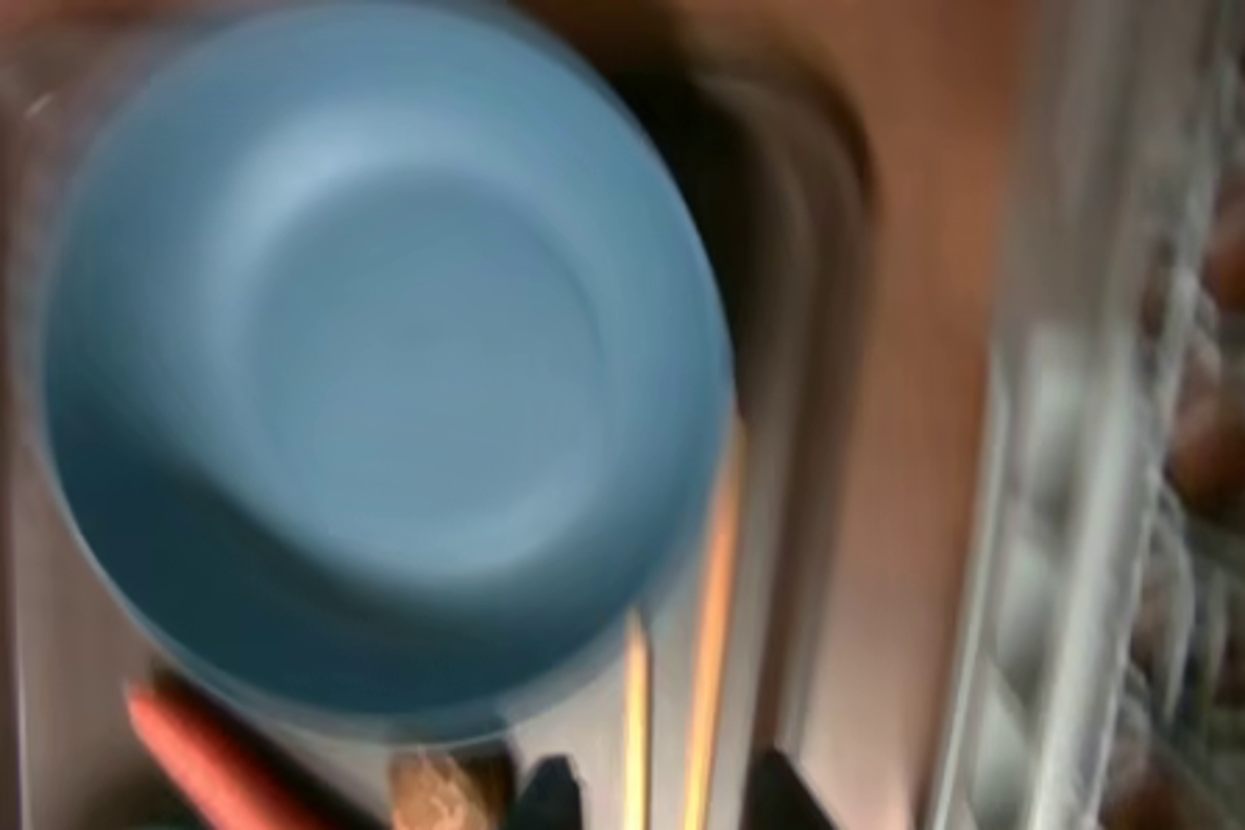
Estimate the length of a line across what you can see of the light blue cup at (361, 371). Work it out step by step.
True size ≈ 19.5 cm
Endpoints: (34, 371), (728, 371)
Size in pixels = 728 − 34 = 694 px
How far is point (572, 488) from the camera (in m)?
0.29
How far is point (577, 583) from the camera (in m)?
0.28
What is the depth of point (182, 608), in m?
0.27
